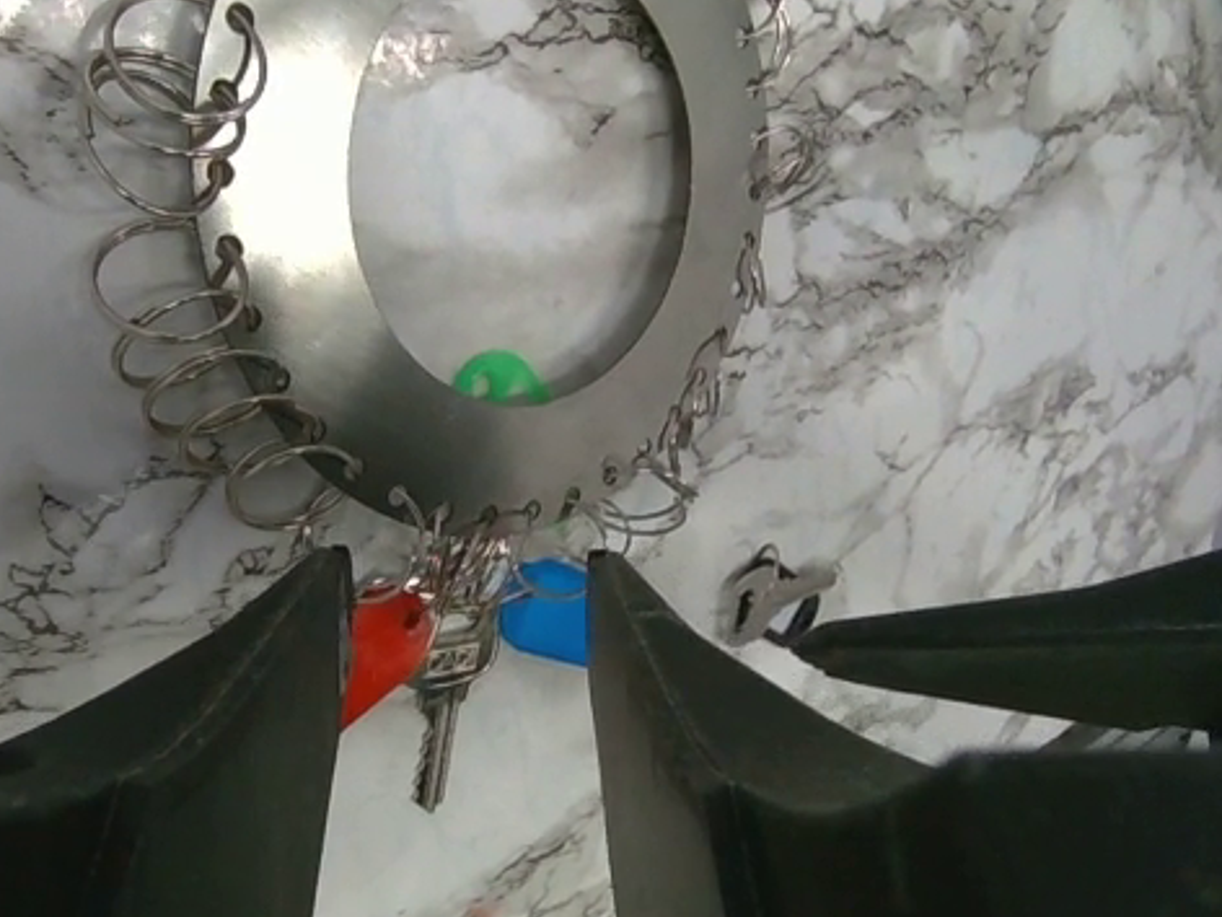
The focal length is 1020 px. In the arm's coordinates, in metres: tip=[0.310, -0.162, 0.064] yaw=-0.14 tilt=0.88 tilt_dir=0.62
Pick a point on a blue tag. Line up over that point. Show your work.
Blue tag: pixel (544, 625)
Where the gripper would land: (289, 482)
Gap right in the picture ~ 0.061 m
Gap up in the picture ~ -0.050 m
Picture right, in the arm's axes = (cos(yaw), sin(yaw)) = (cos(-0.14), sin(-0.14)) = (0.990, -0.140)
Picture up, in the arm's axes = (-sin(yaw), cos(yaw)) = (0.140, 0.990)
Move = gap right * picture right + gap up * picture up = 0.061 * (0.990, -0.140) + (-0.050) * (0.140, 0.990) = (0.053, -0.058) m
Target = tip + move = (0.310, -0.162) + (0.053, -0.058) = (0.363, -0.220) m
Distance to move = sqrt(0.053**2 + (-0.058)**2) = 0.079 m
Lined up before moving (within 0.02 m)? 0.079 >= 0.02, so no
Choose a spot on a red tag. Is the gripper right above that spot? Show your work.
Red tag: pixel (389, 628)
Where the gripper would land: (289, 482)
Gap right in the picture ~ 0.016 m
Gap up in the picture ~ -0.034 m
Picture right, in the arm's axes = (cos(yaw), sin(yaw)) = (cos(-0.14), sin(-0.14)) = (0.990, -0.140)
Picture up, in the arm's axes = (-sin(yaw), cos(yaw)) = (0.140, 0.990)
Move = gap right * picture right + gap up * picture up = 0.016 * (0.990, -0.140) + (-0.034) * (0.140, 0.990) = (0.011, -0.036) m
Target = tip + move = (0.310, -0.162) + (0.011, -0.036) = (0.321, -0.198) m
Distance to move = sqrt(0.011**2 + (-0.036)**2) = 0.038 m
Lined up (within 0.02 m)? 0.038 >= 0.02, so no
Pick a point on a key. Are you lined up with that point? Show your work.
Key: pixel (464, 646)
Where the gripper would land: (289, 482)
Gap right in the picture ~ 0.040 m
Gap up in the picture ~ -0.049 m
Picture right, in the arm's axes = (cos(yaw), sin(yaw)) = (cos(-0.14), sin(-0.14)) = (0.990, -0.140)
Picture up, in the arm's axes = (-sin(yaw), cos(yaw)) = (0.140, 0.990)
Move = gap right * picture right + gap up * picture up = 0.040 * (0.990, -0.140) + (-0.049) * (0.140, 0.990) = (0.033, -0.054) m
Target = tip + move = (0.310, -0.162) + (0.033, -0.054) = (0.343, -0.216) m
Distance to move = sqrt(0.033**2 + (-0.054)**2) = 0.063 m
Lined up (within 0.02 m)? 0.063 >= 0.02, so no
